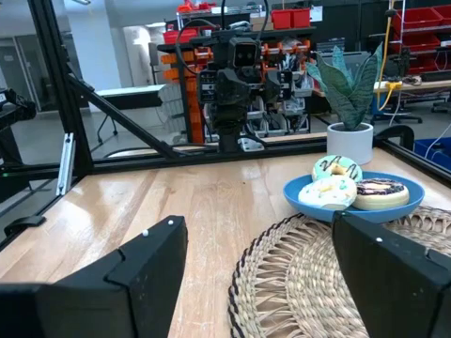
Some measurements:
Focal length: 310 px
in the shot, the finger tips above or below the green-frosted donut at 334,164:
below
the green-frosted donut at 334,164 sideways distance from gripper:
16.3 cm right
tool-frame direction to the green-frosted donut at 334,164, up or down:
down
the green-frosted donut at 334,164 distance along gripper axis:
39.5 cm
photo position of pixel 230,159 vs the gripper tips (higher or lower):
higher
